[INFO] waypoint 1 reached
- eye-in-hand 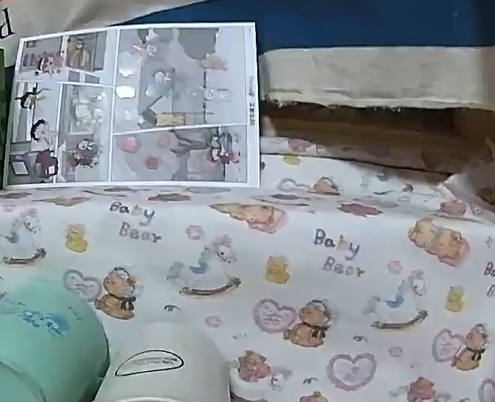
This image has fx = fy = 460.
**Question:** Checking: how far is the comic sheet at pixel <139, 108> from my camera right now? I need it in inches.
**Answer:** 15.6 inches

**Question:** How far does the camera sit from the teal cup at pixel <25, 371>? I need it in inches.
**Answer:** 8.6 inches

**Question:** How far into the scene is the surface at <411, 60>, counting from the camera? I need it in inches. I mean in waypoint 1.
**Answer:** 12.5 inches

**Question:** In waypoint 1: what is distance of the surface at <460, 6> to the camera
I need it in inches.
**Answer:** 11.9 inches

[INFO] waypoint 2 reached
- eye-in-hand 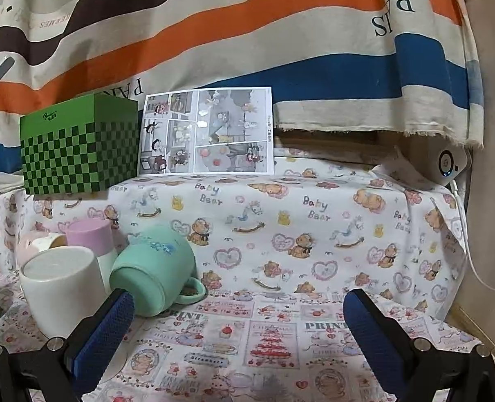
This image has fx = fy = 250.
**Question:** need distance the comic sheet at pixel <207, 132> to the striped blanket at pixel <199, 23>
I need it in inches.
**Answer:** 8.1 inches

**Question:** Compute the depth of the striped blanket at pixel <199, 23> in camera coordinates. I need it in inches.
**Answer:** 14.2 inches

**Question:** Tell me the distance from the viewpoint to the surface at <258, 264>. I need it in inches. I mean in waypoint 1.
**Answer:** 11.6 inches

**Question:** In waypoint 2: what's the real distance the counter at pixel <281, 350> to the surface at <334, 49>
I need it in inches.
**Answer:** 14.9 inches

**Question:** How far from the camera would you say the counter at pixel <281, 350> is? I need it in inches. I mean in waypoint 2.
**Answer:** 8.7 inches

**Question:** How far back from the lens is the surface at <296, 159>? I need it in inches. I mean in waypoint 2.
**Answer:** 16.0 inches

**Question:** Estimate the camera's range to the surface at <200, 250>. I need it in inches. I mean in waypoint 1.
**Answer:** 11.6 inches

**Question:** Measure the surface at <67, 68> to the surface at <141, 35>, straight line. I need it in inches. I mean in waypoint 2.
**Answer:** 5.9 inches

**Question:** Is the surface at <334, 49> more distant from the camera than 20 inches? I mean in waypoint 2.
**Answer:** No

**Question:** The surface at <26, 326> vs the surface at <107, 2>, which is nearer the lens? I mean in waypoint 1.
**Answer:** The surface at <26, 326>

